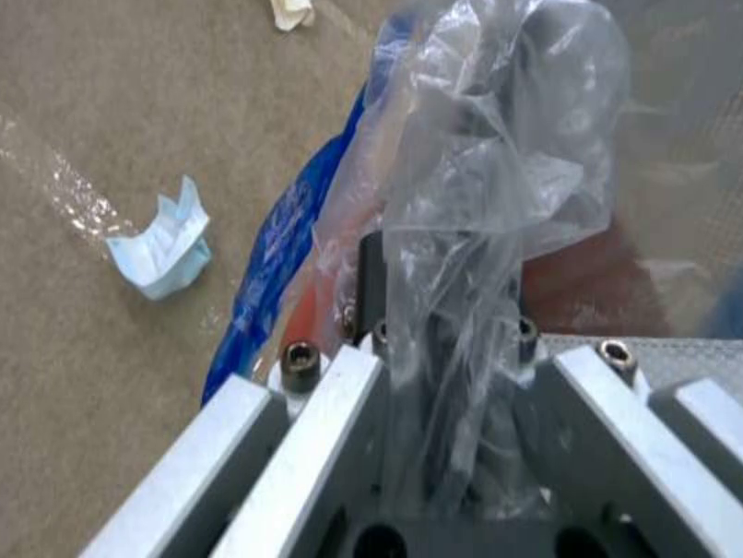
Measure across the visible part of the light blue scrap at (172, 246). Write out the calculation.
True size ≈ 7.8 cm
Opposite edges: (152, 221), (197, 277)
Size in the image = √((197 − 152)² + (277 − 221)²) = 72 px
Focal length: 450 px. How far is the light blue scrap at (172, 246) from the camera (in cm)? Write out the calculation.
Depth = focal length × true size / size in the image = 450 × 7.8 / 72 = 48.8 cm
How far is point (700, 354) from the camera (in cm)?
20.2
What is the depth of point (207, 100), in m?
0.646
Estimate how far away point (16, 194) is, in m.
0.476
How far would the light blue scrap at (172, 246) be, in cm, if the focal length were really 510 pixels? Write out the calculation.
Depth = focal length × true size / size in the image = 510 × 7.8 / 72 = 55.2 cm
